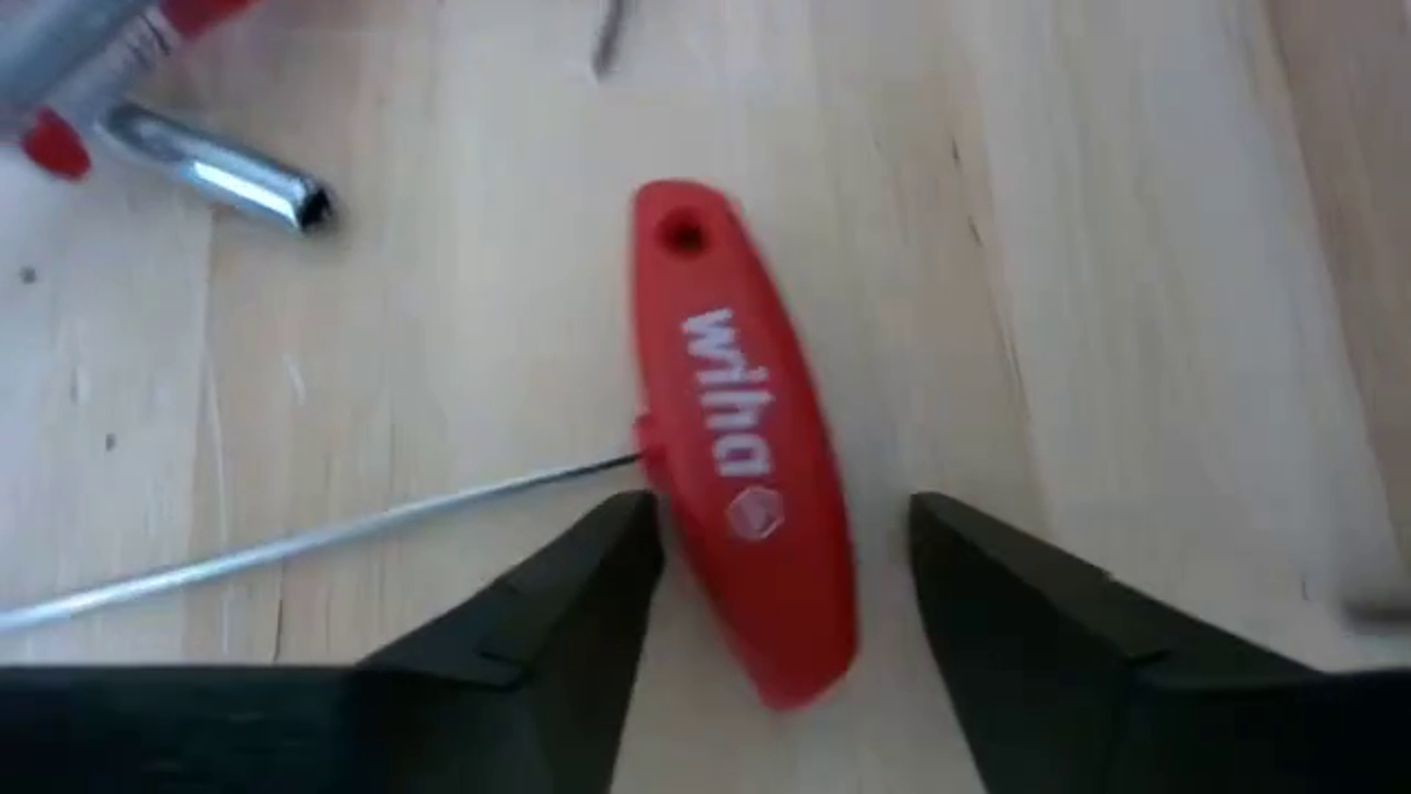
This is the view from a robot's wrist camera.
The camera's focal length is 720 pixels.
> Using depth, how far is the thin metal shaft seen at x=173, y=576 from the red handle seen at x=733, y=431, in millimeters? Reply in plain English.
Taking depth into account, the thin metal shaft seen at x=173, y=576 and the red handle seen at x=733, y=431 are 81mm apart.
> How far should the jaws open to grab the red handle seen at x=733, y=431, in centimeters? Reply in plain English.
The estimated width of the red handle seen at x=733, y=431 is 2cm.
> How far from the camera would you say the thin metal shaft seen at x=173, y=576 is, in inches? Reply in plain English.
In camera coordinates, the thin metal shaft seen at x=173, y=576 has a depth of 4in.
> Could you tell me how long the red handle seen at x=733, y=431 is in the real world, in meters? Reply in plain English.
In the real world, the longest dimension of the red handle seen at x=733, y=431 is about 0.07m.
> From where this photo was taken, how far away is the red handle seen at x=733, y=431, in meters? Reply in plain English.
The distance from the camera to the red handle seen at x=733, y=431 is 0.08m.
